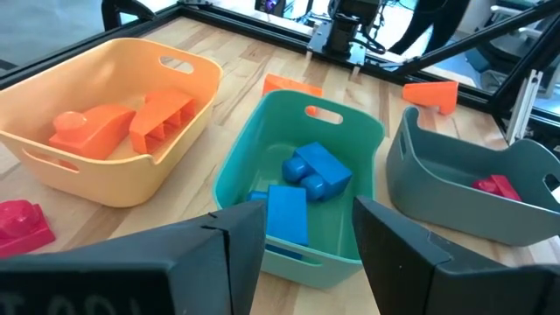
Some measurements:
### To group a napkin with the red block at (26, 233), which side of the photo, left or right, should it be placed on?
left

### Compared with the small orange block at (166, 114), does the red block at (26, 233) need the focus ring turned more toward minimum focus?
yes

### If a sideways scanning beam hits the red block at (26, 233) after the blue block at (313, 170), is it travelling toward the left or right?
left

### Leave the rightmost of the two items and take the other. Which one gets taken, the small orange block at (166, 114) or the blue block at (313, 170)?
the small orange block

